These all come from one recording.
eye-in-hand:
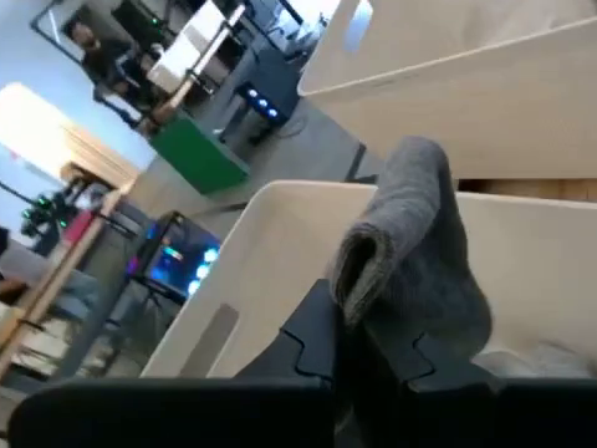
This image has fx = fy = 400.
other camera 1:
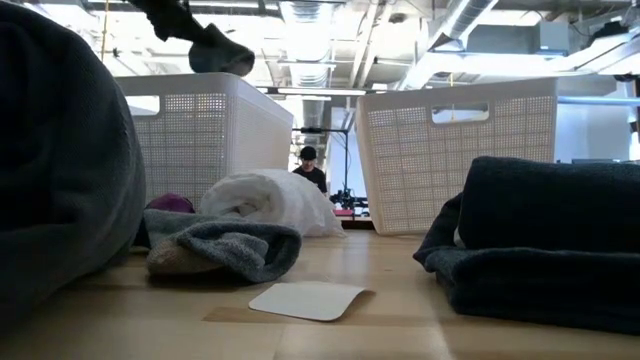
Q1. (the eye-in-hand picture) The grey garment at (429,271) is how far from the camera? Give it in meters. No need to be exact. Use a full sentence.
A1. The camera is separated from the grey garment at (429,271) by 0.1 m.

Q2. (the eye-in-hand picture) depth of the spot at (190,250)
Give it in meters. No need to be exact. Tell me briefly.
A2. The spot at (190,250) sits 2.7 m from the camera.

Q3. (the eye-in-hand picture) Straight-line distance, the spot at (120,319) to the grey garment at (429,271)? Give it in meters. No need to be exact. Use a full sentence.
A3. Taking depth into account, the spot at (120,319) and the grey garment at (429,271) are 2.9 m apart.

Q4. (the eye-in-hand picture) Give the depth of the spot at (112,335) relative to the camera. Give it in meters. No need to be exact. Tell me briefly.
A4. The depth at the spot at (112,335) is 2.6 m.

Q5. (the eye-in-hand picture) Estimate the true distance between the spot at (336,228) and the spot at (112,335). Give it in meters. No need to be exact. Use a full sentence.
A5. From the spot at (336,228) to the spot at (112,335) it is 2.7 m.

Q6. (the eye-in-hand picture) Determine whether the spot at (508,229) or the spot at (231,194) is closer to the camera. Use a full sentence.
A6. Between the spot at (508,229) and the spot at (231,194), the one closer to the camera is the spot at (508,229).

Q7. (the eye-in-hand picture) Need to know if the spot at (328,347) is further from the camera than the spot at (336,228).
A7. no

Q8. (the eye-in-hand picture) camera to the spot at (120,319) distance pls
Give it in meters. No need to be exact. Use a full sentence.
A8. The spot at (120,319) lies at roughly 2.7 m from the camera.

